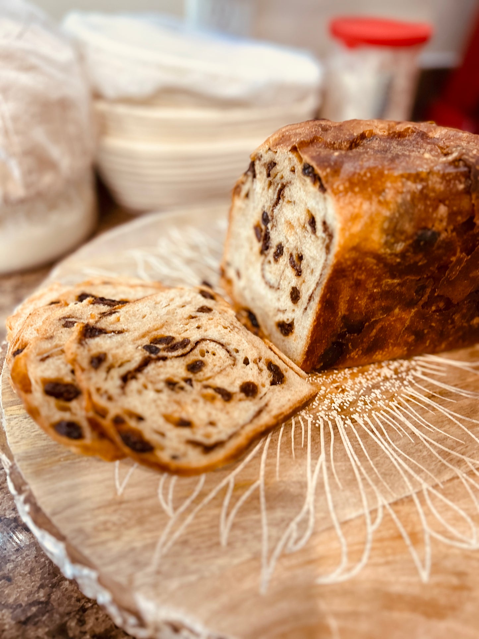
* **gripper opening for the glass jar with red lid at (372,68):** 11.7 centimetres
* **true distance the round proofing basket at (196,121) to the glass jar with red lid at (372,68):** 22.0 centimetres
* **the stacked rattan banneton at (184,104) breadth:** 22.9 centimetres
